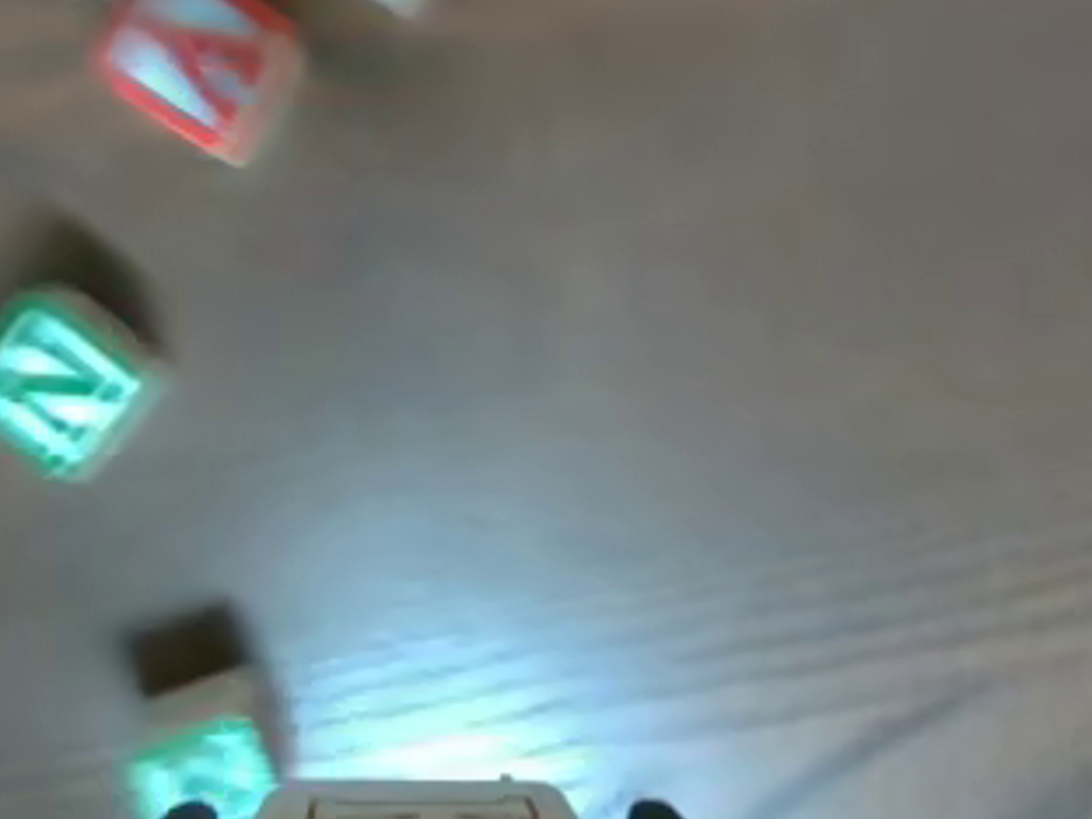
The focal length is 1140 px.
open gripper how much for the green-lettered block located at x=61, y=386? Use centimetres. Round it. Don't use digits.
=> Three centimetres
